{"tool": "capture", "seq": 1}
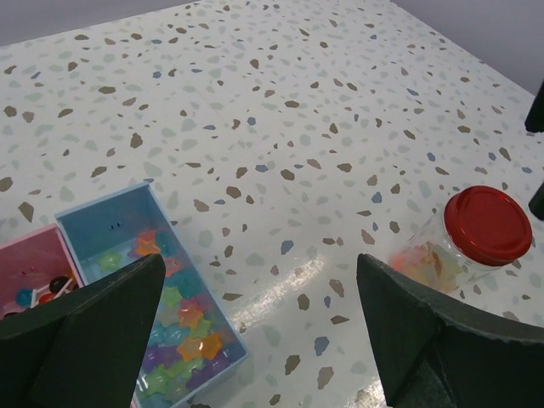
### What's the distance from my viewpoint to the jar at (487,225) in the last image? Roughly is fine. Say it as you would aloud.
two hundred forty-six millimetres

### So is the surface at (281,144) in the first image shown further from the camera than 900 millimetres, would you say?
no

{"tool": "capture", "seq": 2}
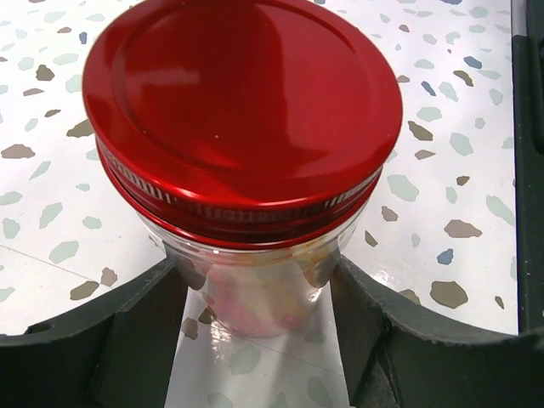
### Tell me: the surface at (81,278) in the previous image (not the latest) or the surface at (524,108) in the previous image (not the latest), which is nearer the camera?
the surface at (81,278) in the previous image (not the latest)

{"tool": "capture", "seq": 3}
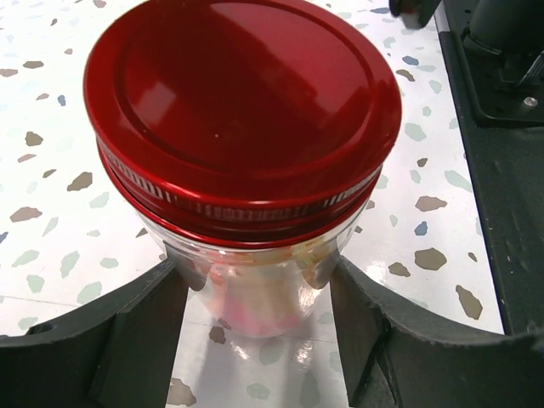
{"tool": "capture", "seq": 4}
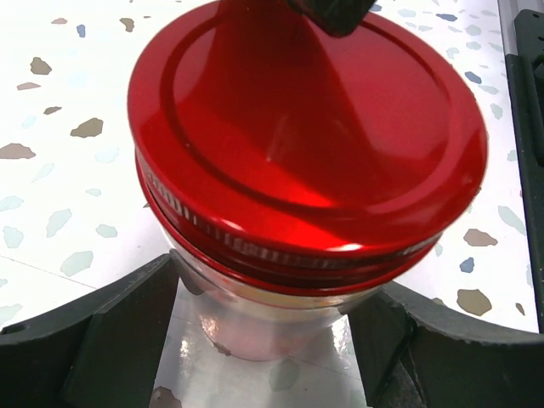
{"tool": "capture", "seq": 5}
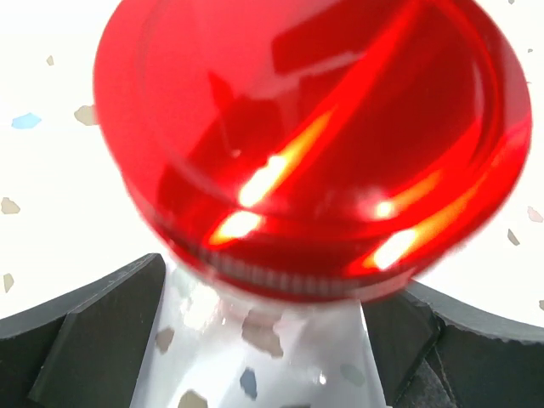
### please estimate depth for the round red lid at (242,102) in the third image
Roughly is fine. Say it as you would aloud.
sixty-two millimetres

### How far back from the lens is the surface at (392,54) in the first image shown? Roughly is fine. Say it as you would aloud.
five hundred eighty-eight millimetres

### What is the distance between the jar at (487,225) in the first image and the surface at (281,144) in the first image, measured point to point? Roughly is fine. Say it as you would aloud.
two hundred fifty-nine millimetres

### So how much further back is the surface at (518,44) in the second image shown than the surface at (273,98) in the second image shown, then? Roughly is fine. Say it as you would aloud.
two hundred thirteen millimetres

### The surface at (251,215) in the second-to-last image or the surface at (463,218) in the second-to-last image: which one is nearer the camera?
the surface at (251,215) in the second-to-last image

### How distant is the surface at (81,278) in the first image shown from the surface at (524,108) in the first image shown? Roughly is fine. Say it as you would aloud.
six hundred eighty-three millimetres

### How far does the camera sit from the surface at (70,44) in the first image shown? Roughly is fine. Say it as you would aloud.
four hundred eighty millimetres

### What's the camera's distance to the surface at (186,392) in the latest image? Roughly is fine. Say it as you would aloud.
one hundred thirty-four millimetres

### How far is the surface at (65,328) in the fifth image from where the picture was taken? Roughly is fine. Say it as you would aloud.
seventy-three millimetres

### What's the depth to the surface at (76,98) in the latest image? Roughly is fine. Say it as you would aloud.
one hundred eighty-three millimetres

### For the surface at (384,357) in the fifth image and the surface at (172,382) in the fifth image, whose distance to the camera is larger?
the surface at (172,382) in the fifth image

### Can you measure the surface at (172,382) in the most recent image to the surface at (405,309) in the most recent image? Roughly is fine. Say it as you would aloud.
ninety-nine millimetres

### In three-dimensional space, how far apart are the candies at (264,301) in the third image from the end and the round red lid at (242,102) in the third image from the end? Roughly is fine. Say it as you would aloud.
sixty-four millimetres

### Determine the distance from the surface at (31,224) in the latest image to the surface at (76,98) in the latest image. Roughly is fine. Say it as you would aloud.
seventy-five millimetres

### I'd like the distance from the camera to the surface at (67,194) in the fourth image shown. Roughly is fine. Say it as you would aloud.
one hundred seventy-eight millimetres

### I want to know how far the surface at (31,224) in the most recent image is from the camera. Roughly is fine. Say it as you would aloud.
one hundred fifty-five millimetres

